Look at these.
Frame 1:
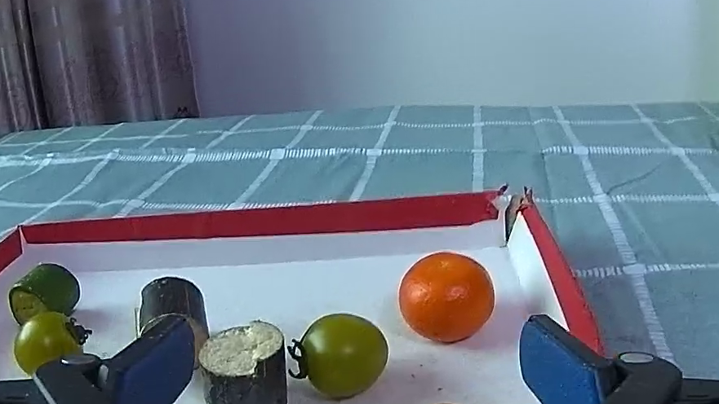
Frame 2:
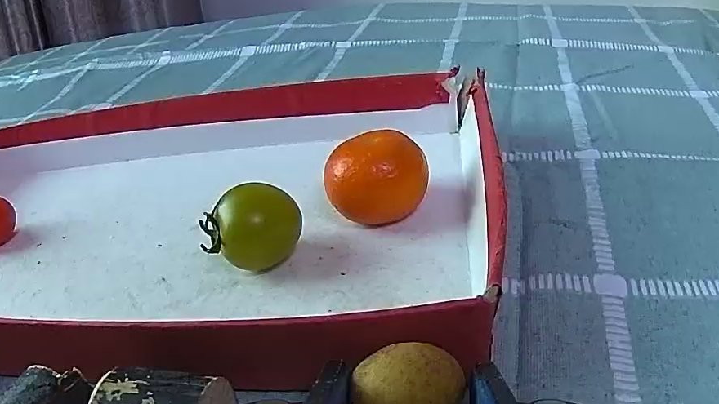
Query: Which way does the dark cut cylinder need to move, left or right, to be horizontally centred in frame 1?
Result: right
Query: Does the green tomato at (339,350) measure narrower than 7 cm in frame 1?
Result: Yes
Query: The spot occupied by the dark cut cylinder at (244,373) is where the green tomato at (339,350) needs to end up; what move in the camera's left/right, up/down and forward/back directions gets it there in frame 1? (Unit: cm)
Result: left 3.5, down 0.5, back 1.6
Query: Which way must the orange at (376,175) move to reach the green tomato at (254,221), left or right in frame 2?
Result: left
